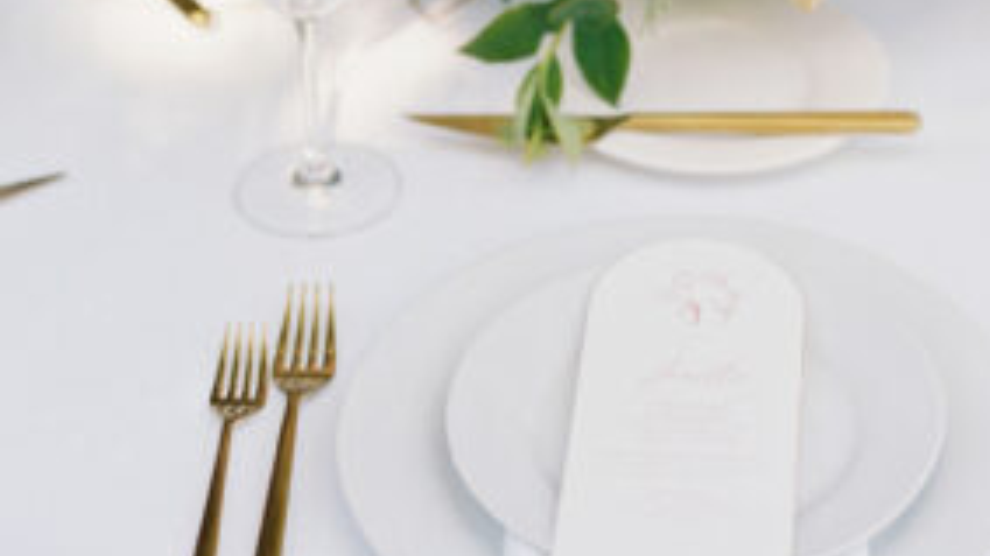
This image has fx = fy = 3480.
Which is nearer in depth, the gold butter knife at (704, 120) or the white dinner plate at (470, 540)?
The white dinner plate sits closer.
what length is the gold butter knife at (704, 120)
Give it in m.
Roughly 0.23m at its longest.
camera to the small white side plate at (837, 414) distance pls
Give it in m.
It's roughly 1.36m from the lens.
